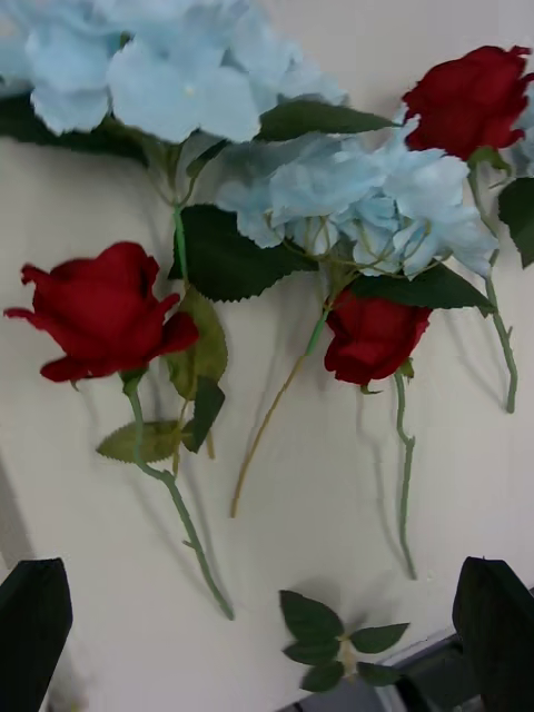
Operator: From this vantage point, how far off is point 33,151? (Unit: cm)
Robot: 24.3 cm from the camera.
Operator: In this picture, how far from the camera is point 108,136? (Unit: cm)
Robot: Close to 22.8 cm.
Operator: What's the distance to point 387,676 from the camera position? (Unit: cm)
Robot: 42.0 cm.
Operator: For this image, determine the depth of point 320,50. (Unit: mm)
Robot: It's 286 mm away.
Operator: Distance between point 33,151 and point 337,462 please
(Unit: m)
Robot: Roughly 0.304 m.
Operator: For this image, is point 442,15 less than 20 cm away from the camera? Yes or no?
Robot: No
